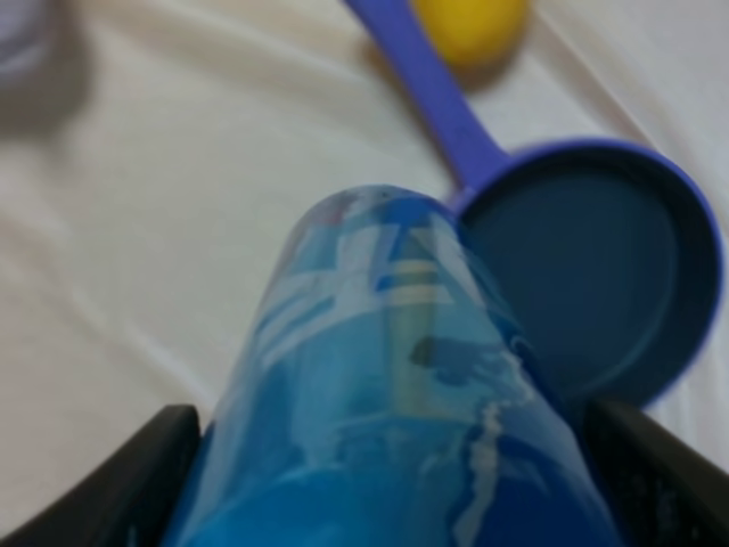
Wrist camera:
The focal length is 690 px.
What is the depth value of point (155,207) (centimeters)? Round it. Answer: 32
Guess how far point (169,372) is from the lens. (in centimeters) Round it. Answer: 34
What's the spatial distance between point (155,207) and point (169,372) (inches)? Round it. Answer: 3
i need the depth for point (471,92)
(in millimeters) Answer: 330
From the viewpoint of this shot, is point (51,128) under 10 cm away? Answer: Nope.
